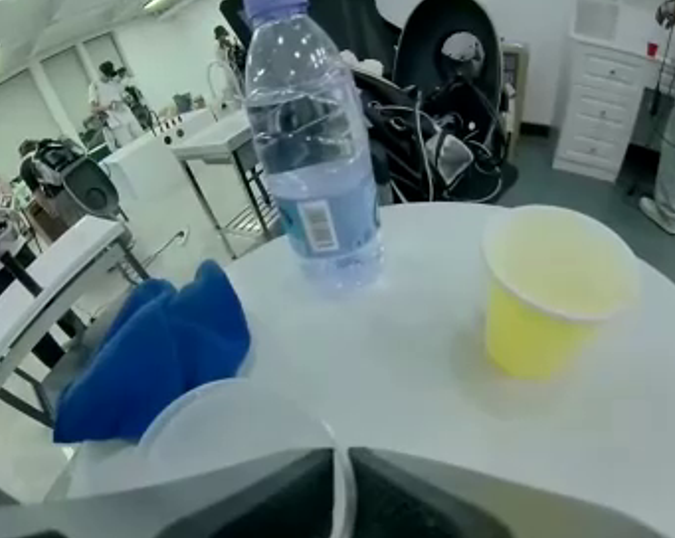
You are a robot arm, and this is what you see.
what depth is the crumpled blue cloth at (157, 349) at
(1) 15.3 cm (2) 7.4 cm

1

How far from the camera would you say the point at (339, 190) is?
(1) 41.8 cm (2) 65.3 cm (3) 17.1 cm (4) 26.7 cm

3

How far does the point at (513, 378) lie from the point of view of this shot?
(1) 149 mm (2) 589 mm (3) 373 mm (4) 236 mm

1

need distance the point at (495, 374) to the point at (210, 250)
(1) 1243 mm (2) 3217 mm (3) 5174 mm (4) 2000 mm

4

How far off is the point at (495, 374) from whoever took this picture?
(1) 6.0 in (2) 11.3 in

1

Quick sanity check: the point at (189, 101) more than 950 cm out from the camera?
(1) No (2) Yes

1

